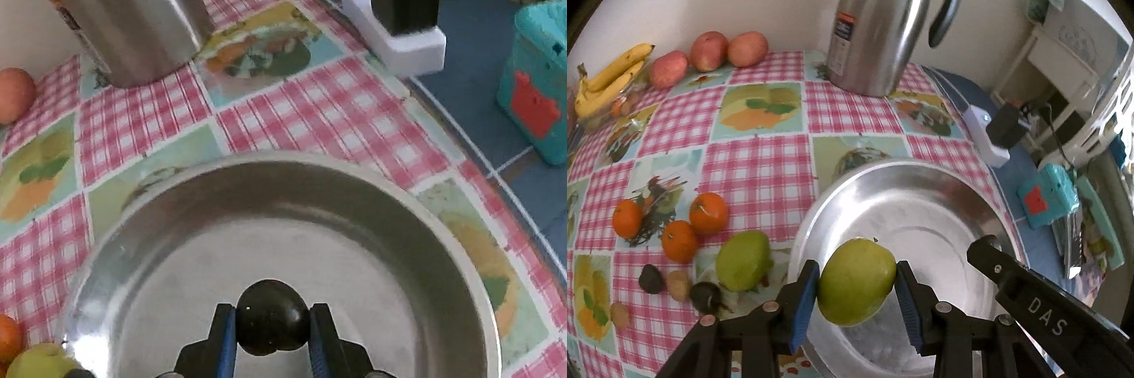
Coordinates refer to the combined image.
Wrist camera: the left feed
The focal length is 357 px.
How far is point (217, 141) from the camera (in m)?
0.252
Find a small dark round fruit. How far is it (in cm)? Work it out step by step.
Pixel: (270, 318)
Edges: (271, 279), (273, 352)
Size in pixels = sqrt((273 - 271)^2 + (352 - 279)^2) = 73 px
Physical size ≈ 2.5 cm
Distance from the camera = focal length * physical size / size in pixels = 357 * 2.5 / 73 = 12.2 cm
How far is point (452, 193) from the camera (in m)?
0.196
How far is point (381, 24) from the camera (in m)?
0.232
